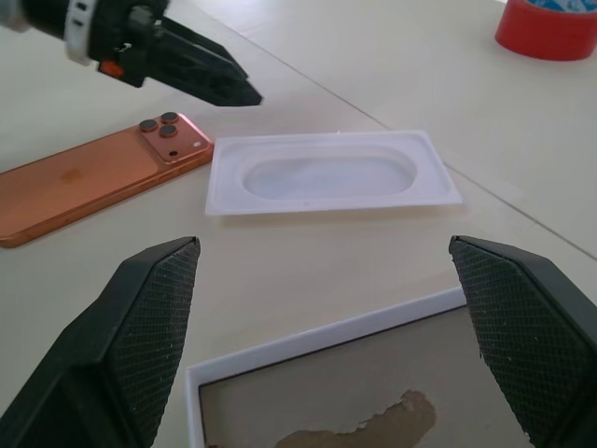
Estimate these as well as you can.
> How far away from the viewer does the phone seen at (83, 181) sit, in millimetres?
264 mm
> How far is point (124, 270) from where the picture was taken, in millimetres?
73 mm
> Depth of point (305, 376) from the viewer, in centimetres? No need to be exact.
17 cm
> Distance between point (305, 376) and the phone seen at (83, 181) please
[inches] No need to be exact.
8 in
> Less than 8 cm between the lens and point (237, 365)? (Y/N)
N
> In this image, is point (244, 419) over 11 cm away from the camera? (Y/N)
Y
